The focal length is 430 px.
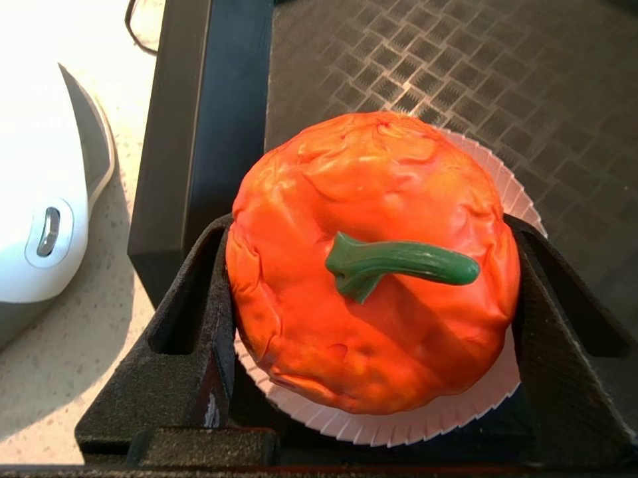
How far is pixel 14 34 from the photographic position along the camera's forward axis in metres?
0.19

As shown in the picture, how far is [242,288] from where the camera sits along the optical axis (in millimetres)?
87

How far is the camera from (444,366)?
0.08 meters

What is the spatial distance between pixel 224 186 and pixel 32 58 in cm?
10.5

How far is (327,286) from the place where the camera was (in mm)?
81

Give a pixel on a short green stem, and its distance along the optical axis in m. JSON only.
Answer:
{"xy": [371, 261], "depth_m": 0.072}

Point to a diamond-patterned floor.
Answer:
(573,99)

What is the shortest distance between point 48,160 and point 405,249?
15.3 cm

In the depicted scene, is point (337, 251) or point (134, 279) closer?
point (337, 251)

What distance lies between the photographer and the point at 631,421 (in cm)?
6.0

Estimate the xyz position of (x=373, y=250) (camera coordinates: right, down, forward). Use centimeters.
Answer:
(0.9, 0.2, 7.2)

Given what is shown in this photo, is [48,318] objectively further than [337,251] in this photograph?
Yes

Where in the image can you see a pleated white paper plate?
(494,392)

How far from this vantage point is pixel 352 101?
171mm

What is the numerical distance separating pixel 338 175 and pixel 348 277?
0.02 metres

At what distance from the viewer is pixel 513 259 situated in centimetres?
8.5

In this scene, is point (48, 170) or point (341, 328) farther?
point (48, 170)

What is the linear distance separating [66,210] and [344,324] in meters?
0.13

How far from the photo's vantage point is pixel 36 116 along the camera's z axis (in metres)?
0.17

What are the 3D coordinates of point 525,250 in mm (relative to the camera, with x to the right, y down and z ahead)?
(45, 2, 91)
